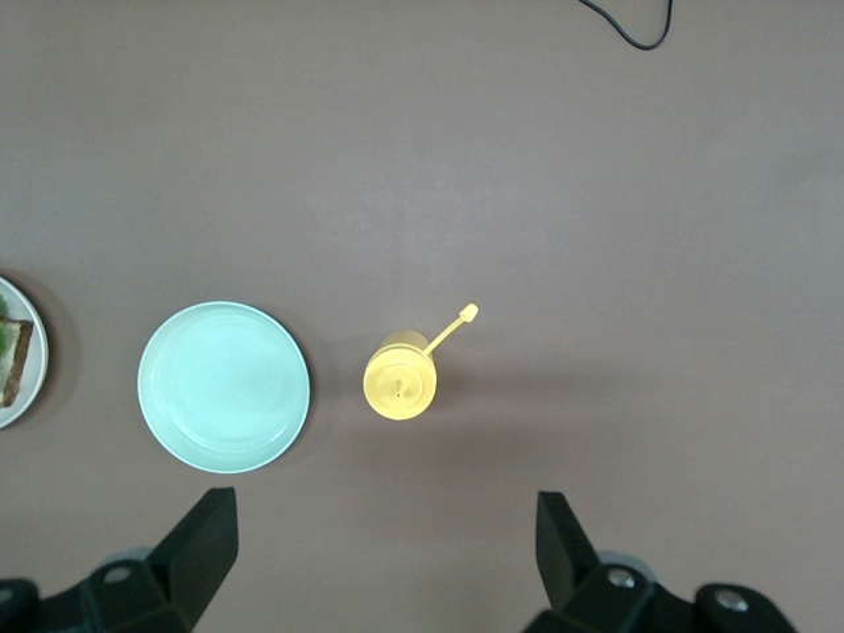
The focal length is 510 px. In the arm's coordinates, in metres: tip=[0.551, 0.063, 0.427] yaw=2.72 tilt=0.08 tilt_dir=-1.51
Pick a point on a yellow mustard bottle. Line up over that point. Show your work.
Yellow mustard bottle: at (400, 383)
Spot straight below the gripper: (420, 375)
Gap right in the image ≈ -0.017 m
Gap up in the image ≈ -0.006 m
Image right, in the arm's axes = (cos(yaw), sin(yaw)) = (cos(2.72), sin(2.72)) = (-0.912, 0.409)
Image up, in the arm's axes = (-sin(yaw), cos(yaw)) = (-0.409, -0.912)
Move = gap right × image right + gap up × image up = -0.017 × (-0.912, 0.409) + (-0.006) × (-0.409, -0.912) = (0.018, -0.001) m
New position = tip + move = (0.551, 0.063) + (0.018, -0.001) = (0.569, 0.062) m
Distance to move = √(0.018² + (-0.001)²) = 0.018 m
Lined up already (within 0.02 m)? 0.018 < 0.02, so yes
